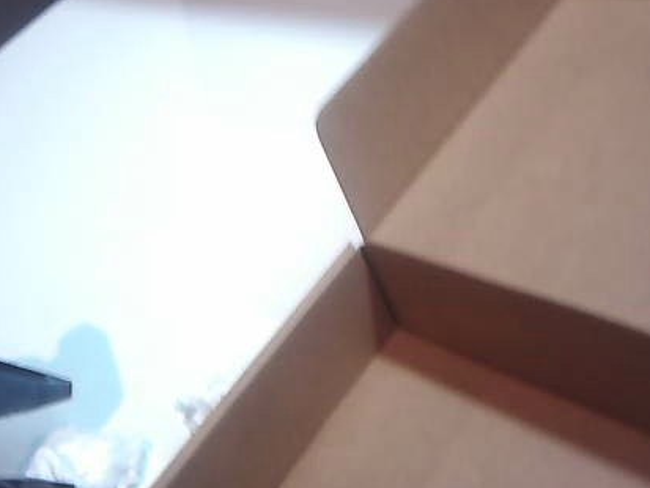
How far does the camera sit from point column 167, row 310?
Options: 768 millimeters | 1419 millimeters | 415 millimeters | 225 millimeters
415 millimeters
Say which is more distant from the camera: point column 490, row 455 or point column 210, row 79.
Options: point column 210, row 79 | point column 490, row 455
point column 210, row 79
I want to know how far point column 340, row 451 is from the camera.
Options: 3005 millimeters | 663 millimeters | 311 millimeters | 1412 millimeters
311 millimeters
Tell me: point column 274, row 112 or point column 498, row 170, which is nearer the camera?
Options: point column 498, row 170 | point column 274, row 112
point column 498, row 170
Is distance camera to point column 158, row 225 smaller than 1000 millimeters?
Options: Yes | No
Yes
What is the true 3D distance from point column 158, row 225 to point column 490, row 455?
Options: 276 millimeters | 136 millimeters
276 millimeters
